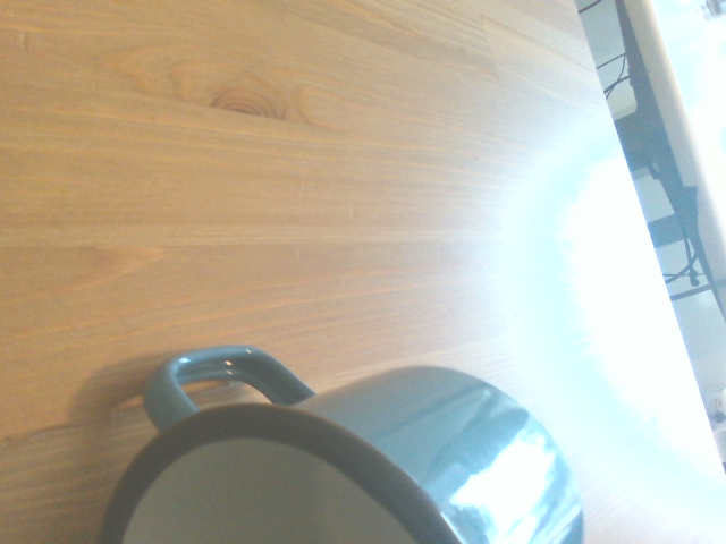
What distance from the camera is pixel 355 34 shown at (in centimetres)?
30.1

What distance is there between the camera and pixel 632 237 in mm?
504

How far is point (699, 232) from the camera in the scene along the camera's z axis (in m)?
0.66

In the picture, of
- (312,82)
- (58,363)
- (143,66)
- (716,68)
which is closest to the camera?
(58,363)

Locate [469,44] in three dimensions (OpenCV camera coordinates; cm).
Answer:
(6.0, -12.8, 39.0)

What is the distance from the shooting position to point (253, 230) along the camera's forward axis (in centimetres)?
22.0

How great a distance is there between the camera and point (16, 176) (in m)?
0.17

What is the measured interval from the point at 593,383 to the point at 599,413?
0.02 meters

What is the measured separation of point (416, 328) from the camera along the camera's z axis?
0.884 feet

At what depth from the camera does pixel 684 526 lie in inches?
15.91

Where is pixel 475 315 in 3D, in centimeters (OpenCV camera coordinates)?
(5.0, 1.9, 30.5)

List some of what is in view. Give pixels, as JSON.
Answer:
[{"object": "mug", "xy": [455, 441]}]

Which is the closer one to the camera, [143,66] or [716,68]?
[143,66]

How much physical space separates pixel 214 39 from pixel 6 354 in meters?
0.13

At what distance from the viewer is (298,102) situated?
0.844 ft

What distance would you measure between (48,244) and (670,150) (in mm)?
632

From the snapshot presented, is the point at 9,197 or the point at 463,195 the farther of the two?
the point at 463,195

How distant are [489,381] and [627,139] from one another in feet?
1.77
